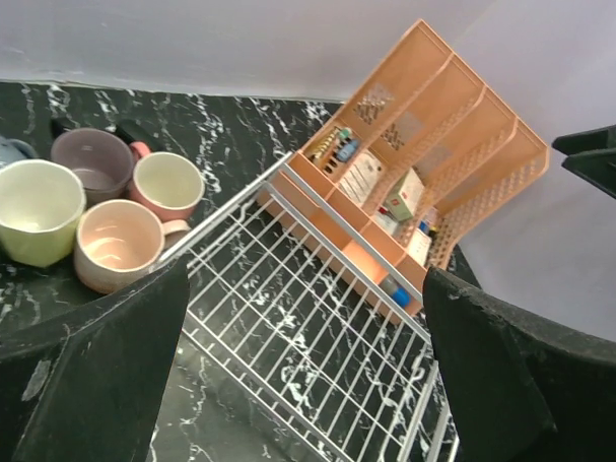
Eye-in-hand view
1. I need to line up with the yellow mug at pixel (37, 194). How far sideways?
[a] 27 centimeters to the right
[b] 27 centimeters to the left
[b] 27 centimeters to the left
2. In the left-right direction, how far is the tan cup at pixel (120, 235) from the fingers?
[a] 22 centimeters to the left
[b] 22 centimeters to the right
[a] 22 centimeters to the left
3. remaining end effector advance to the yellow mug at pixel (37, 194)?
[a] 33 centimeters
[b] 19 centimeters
[b] 19 centimeters
